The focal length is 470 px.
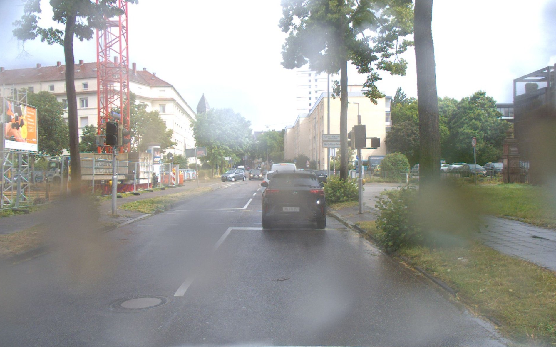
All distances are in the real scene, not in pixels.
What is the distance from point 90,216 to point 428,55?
9.59 meters

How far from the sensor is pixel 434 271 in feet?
23.5

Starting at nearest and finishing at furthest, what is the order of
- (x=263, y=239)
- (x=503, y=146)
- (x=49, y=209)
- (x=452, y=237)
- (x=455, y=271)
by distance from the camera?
(x=455, y=271)
(x=452, y=237)
(x=263, y=239)
(x=49, y=209)
(x=503, y=146)

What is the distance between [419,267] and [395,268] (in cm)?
38

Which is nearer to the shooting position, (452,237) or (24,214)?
(452,237)

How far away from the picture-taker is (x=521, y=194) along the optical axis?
18.7m

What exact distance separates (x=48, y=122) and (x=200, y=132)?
2582cm

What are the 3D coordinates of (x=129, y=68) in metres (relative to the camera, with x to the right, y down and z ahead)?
(-12.82, -8.62, 40.96)

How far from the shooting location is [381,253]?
29.2 feet

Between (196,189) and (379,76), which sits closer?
(379,76)

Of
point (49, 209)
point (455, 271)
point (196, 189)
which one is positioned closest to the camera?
point (455, 271)

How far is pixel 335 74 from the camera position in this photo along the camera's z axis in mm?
19653

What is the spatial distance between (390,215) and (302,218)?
3.64 m

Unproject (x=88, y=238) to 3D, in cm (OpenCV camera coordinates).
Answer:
(-469, 152, 1178)

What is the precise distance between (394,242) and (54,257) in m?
6.60

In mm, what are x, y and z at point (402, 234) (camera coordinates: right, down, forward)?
(2360, 1099, 9001)

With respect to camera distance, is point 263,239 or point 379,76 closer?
point 263,239

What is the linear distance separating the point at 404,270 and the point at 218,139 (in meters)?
71.2

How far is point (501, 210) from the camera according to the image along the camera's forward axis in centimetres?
1410

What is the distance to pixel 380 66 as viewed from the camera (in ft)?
70.9

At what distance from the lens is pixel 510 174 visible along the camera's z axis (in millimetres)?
30031

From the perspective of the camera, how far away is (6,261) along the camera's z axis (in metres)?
8.36

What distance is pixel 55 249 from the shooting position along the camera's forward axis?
33.1ft
